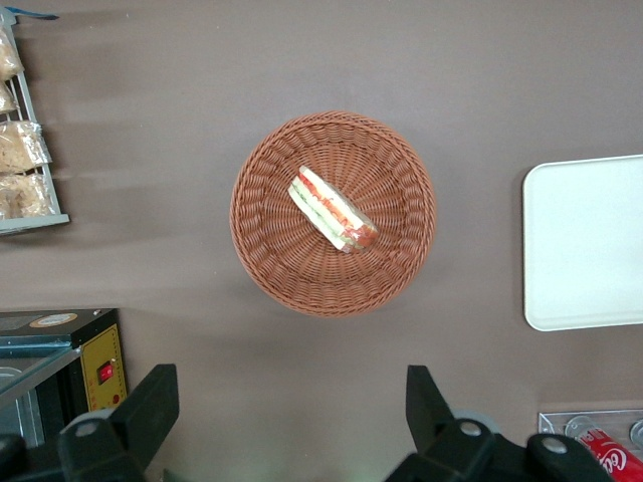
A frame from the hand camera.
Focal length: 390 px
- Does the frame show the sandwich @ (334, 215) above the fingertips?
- yes
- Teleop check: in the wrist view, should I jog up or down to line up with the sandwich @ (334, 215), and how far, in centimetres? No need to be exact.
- up by 3 cm
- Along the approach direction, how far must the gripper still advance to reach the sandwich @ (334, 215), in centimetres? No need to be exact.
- approximately 35 cm
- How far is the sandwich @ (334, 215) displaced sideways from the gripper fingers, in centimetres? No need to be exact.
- right by 3 cm
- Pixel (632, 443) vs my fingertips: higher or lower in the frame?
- lower
